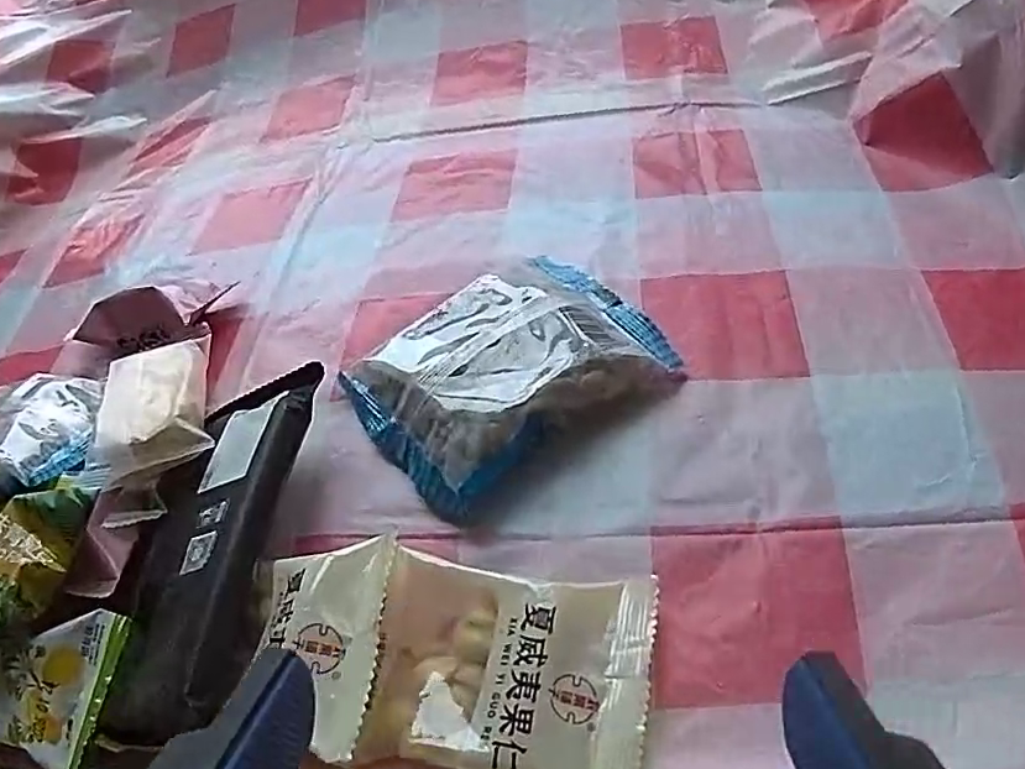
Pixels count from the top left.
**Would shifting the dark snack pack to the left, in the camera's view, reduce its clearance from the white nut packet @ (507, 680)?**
no

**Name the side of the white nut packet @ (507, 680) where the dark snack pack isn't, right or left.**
right

